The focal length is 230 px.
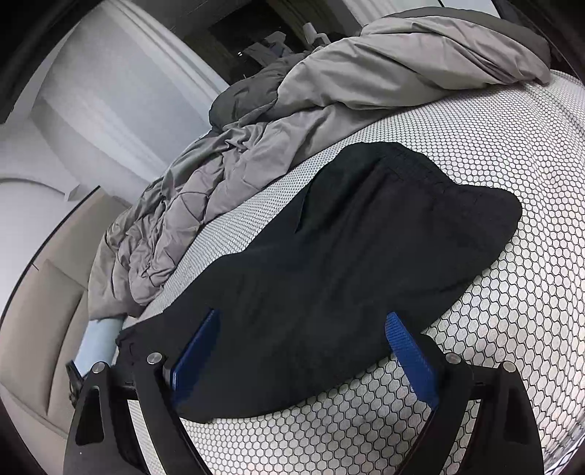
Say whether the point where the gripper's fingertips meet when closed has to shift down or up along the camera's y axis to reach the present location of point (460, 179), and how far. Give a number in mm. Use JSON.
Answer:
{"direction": "up", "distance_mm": 123}

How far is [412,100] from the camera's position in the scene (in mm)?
378

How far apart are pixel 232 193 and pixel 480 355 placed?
2.126ft

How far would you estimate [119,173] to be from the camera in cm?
173.9

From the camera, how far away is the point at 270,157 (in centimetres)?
54.5

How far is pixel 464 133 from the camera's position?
0.247 metres

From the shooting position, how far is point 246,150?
589 mm

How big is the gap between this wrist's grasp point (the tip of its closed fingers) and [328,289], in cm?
9.0

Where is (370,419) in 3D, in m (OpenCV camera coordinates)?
(0.054, 0.130, 0.132)

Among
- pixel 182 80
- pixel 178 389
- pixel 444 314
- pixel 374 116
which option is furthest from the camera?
pixel 182 80

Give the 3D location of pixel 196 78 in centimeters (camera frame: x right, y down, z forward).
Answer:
(-91.8, -153.7, 139.6)

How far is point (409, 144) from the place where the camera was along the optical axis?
1.042ft

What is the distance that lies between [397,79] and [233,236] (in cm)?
52.1

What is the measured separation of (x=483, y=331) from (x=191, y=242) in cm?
76.1

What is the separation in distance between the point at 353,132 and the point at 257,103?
0.319 meters

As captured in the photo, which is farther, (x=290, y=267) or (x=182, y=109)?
(x=182, y=109)

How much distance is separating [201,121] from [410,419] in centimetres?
237.5

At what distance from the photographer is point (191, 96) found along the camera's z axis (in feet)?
4.979

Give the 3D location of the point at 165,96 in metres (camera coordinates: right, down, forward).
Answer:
(-1.247, -1.433, 1.436)

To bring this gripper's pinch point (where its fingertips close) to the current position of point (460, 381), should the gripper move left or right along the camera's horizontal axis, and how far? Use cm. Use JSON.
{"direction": "right", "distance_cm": 5.4}

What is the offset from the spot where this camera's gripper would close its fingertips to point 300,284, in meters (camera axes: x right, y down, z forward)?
(-0.001, 0.000, 0.117)

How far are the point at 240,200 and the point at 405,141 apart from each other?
45.4 cm

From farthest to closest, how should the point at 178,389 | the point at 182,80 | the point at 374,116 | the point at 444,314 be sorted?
the point at 182,80
the point at 374,116
the point at 444,314
the point at 178,389

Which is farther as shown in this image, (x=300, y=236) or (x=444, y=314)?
(x=300, y=236)

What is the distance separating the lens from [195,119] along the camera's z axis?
5.652 feet

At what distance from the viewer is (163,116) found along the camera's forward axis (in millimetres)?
1577

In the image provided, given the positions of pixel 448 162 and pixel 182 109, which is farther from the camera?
pixel 182 109
